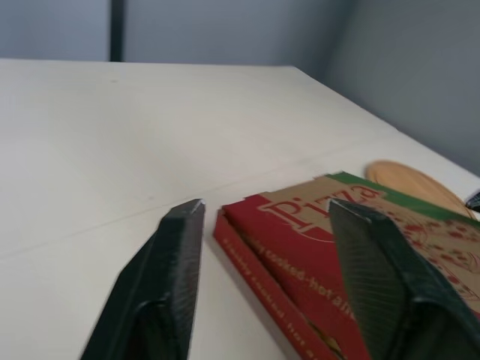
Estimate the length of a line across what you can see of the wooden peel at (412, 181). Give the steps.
True size ~ 18.0 cm
Endpoints: (368, 165), (461, 200)
Size in pixels = sqrt((461 - 368)**2 + (200 - 165)**2) = 99 px
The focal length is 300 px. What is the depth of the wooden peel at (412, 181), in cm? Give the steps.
Distance from the camera = focal length * true size / size in pixels = 300 * 18.0 / 99 = 54.5 cm
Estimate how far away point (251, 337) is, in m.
0.236
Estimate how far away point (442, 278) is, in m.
0.062
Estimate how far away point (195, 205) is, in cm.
9.3
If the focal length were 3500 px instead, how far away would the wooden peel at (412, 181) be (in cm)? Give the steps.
Distance from the camera = focal length * true size / size in pixels = 3500 * 18.0 / 99 = 636.4 cm
